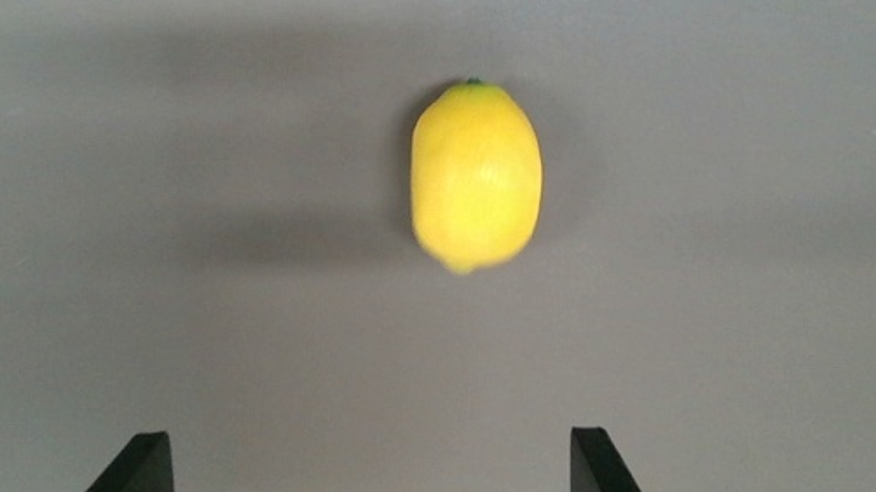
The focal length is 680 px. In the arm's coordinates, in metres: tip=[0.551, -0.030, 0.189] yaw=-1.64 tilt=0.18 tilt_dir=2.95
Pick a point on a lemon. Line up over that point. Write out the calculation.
Lemon: pixel (475, 149)
Spot straight below the gripper: (398, 206)
Error right in the picture: about 0.034 m
Error up in the picture: about 0.041 m
Picture right, in the arm's axes = (cos(yaw), sin(yaw)) = (cos(-1.64), sin(-1.64)) = (-0.069, -0.998)
Picture up, in the arm's axes = (-sin(yaw), cos(yaw)) = (0.998, -0.069)
Move = error right * picture right + error up * picture up = 0.034 * (-0.069, -0.998) + 0.041 * (0.998, -0.069) = (0.039, -0.037) m
Goal = tip + move = (0.551, -0.030) + (0.039, -0.037) = (0.590, -0.067) m
Distance to move = sqrt(0.039^2 + (-0.037)^2) = 0.054 m
Lined up before the move (within 0.02 m)? 0.054 >= 0.02, so no
